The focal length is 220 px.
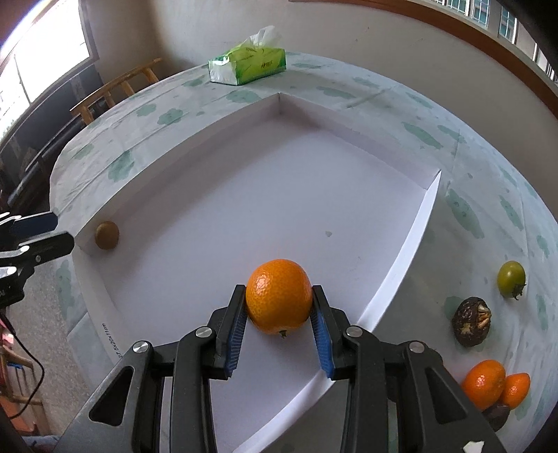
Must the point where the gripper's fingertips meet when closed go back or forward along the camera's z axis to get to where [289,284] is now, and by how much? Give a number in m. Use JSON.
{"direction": "back", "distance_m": 0.029}

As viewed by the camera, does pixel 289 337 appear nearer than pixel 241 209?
Yes

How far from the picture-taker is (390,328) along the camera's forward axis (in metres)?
0.120

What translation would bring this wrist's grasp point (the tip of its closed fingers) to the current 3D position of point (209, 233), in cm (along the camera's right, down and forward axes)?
(-5.2, -3.9, 2.8)

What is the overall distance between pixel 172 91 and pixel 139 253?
15.58 inches

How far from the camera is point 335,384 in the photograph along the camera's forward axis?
105mm

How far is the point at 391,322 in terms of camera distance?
0.122 m

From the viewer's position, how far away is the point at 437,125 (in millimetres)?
261

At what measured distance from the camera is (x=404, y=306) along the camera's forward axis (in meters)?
0.127

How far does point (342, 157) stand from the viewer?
0.648ft

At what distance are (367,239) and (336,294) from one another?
0.164ft

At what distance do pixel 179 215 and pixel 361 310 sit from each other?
0.157 m

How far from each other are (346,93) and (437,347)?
377mm

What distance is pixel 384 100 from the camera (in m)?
0.291

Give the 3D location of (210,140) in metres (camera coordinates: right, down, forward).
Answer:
(-0.069, -0.100, 0.201)

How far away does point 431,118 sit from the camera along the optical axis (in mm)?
274

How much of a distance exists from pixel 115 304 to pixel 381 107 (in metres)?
0.425

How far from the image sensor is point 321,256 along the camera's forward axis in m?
0.146

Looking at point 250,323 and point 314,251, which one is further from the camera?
point 314,251

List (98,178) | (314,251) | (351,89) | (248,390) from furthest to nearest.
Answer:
1. (351,89)
2. (98,178)
3. (314,251)
4. (248,390)

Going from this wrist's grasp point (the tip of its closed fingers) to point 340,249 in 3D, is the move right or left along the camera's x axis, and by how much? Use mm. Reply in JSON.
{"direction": "right", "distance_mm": 44}

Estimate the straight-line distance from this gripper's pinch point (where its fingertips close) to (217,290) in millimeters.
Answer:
41

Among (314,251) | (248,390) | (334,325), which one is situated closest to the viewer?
(334,325)

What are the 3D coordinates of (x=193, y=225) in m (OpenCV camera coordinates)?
(-0.066, -0.008, 0.161)

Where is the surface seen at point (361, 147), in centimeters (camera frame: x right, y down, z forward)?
(9.1, -9.6, 20.5)

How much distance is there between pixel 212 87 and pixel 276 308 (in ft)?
1.346
